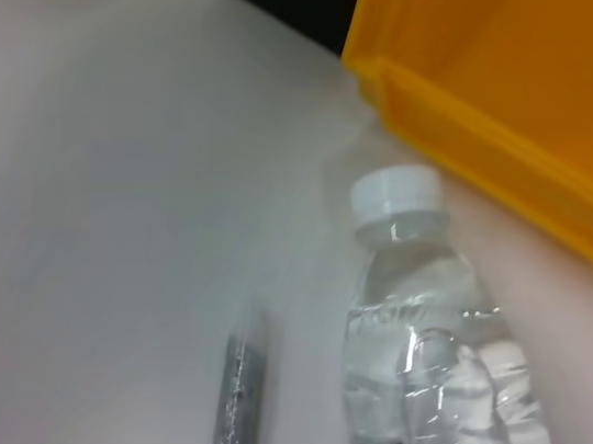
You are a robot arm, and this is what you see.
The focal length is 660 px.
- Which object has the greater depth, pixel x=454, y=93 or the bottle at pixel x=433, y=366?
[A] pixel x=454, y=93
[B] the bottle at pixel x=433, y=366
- [A]
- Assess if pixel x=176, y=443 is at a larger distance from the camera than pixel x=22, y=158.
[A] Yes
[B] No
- [B]
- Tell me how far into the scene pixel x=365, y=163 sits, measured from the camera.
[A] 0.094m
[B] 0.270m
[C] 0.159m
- [B]
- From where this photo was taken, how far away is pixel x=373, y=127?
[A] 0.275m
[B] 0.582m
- [A]
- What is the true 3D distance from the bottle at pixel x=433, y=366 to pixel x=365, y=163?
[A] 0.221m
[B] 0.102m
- [B]
